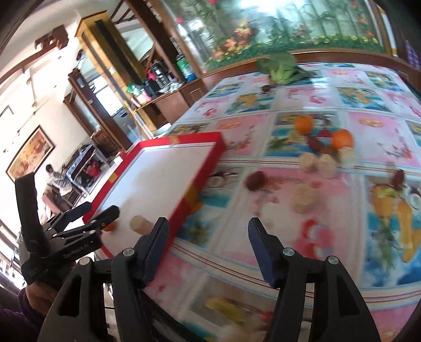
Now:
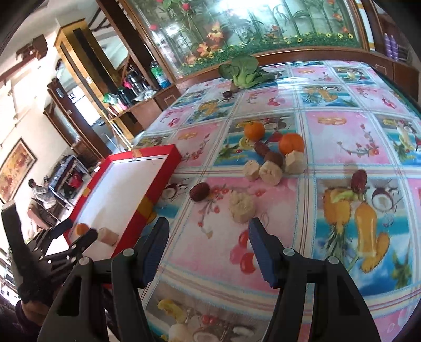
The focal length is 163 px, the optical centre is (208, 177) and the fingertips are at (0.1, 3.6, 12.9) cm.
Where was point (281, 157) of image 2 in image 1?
[334, 152]
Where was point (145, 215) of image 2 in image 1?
[191, 203]
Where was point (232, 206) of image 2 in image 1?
[294, 197]
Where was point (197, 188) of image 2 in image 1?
[255, 176]
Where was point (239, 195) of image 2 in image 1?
[300, 186]
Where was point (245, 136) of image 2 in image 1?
[294, 129]
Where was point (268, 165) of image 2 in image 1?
[326, 158]
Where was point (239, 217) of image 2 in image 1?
[301, 208]
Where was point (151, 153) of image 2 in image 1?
[191, 140]
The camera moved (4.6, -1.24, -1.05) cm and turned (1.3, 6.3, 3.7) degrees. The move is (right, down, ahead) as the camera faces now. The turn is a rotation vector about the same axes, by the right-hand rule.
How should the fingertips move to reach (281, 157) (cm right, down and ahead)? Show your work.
Match in image 1: (334, 152)
Lens distortion: too large to triangulate
Depth: about 17.0 cm
Right of the camera: about 8.3 cm
Down from the camera: about -2.3 cm
Offset = (right, down, depth) - fingertips = (8.3, -2.3, 17.0) - (0.1, 3.6, 12.9) = (8.2, -5.9, 4.1) cm
Between the fingers? no
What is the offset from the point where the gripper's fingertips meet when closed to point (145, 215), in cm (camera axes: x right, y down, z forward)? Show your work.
Match in image 1: (191, 203)
Lens distortion: too large to triangulate
Depth: about 21.3 cm
Right of the camera: about -8.9 cm
Down from the camera: about 5.3 cm
Offset = (right, down, depth) - fingertips = (-8.9, 5.3, 21.3) - (0.1, 3.6, 12.9) = (-9.0, 1.7, 8.4) cm
Between the fingers? no
